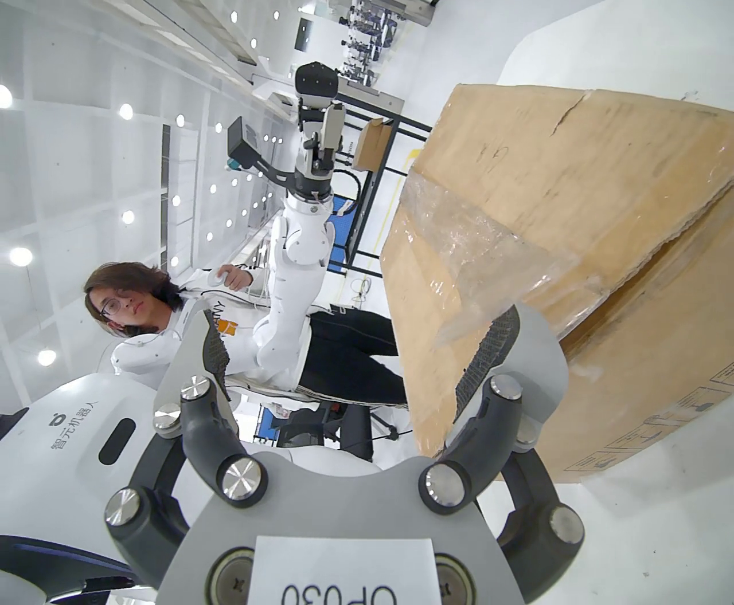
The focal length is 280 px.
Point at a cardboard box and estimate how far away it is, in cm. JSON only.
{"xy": [375, 133], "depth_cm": 126.1}
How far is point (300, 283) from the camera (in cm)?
54.1
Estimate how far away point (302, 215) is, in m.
0.431
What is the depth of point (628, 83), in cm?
24.4
